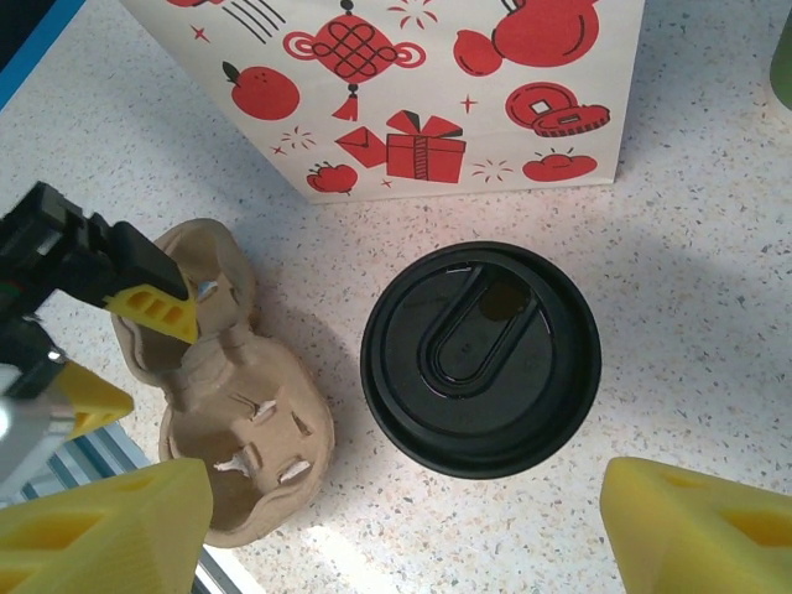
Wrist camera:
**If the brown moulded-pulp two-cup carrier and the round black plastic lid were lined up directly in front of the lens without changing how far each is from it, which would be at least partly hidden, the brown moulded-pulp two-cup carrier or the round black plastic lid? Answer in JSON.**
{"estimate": "the brown moulded-pulp two-cup carrier"}

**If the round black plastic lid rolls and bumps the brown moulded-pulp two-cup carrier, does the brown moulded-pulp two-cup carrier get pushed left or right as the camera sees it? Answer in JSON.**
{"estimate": "left"}

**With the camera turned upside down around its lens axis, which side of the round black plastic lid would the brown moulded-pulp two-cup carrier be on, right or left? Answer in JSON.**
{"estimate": "right"}

